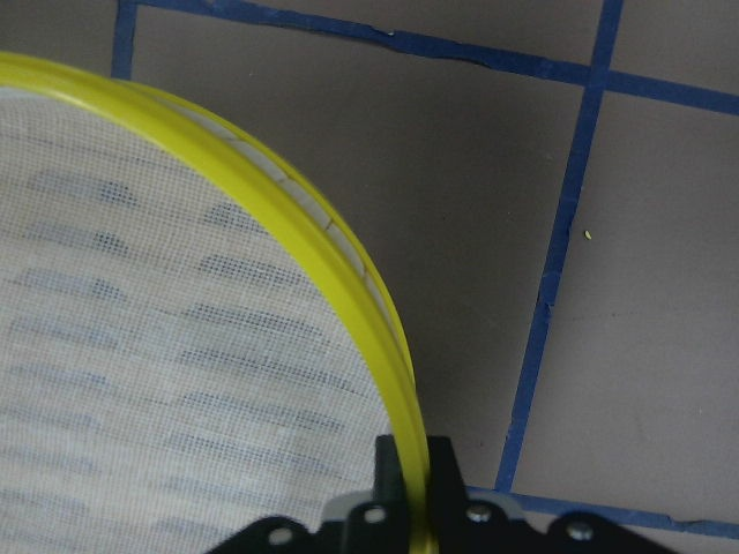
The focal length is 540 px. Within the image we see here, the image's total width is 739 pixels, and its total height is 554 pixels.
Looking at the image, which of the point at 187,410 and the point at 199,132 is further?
the point at 187,410

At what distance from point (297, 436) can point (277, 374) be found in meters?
0.02

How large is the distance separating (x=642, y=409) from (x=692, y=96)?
170 mm

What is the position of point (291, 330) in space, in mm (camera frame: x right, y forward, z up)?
(-23, 157, -15)

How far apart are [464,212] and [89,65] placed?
201 mm

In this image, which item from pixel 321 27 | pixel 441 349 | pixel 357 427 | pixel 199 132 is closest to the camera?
pixel 199 132

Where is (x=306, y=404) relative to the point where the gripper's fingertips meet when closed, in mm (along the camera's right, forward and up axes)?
(-32, 1, 20)

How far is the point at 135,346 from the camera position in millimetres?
161

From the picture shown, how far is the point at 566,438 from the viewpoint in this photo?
306mm

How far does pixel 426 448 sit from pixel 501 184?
0.18m

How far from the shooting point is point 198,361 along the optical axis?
0.531 feet

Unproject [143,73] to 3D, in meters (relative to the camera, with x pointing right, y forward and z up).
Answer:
(-0.112, 0.264, 0.102)

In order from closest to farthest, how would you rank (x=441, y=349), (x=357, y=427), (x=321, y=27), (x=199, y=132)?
1. (x=199, y=132)
2. (x=357, y=427)
3. (x=321, y=27)
4. (x=441, y=349)

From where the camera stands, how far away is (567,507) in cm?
31.5

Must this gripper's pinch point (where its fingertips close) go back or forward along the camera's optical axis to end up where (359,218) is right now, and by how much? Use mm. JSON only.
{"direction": "forward", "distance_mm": 119}

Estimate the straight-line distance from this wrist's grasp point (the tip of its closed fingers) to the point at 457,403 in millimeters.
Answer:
145

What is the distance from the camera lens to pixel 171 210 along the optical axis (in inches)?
5.92

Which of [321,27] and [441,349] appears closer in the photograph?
[321,27]

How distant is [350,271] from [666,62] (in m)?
0.23

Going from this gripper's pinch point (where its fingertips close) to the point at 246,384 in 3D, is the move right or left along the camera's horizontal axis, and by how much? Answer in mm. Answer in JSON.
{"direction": "left", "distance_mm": 50}

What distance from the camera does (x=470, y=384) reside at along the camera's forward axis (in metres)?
0.30

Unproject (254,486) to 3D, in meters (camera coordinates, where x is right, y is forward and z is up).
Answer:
(-0.037, 0.170, -0.066)

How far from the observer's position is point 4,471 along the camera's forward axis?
0.552ft

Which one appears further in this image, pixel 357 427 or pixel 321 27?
pixel 321 27

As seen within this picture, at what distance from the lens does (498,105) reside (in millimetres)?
269

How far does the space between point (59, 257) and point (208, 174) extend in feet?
0.23

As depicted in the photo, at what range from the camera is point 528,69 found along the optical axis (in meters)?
0.27
